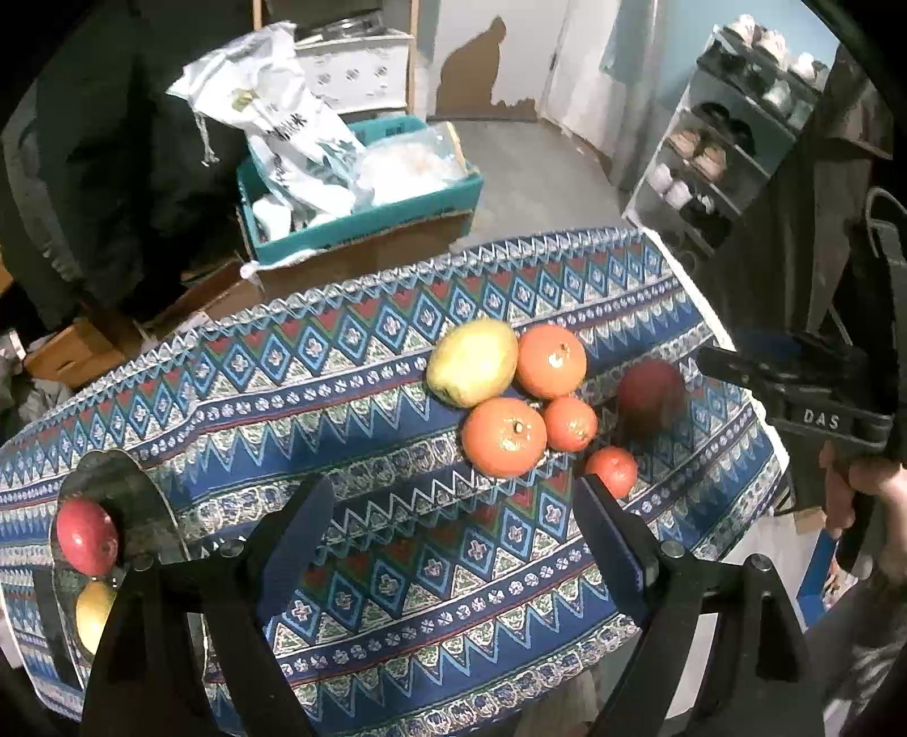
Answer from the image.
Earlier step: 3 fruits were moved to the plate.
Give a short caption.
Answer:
Gripper above assorted fruit on a table
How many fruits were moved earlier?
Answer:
3 fruits
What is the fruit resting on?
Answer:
a blue patterned tablecloth
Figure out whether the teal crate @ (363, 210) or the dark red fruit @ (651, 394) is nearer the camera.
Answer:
The dark red fruit
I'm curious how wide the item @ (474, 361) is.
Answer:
3.1in
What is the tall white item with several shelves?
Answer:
a shoe rack
